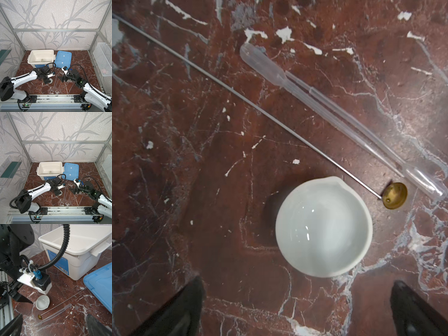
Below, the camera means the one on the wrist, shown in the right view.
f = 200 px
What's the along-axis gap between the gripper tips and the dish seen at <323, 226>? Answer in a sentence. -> The axial distance from the jaws to the dish seen at <323, 226> is 0.055 metres.
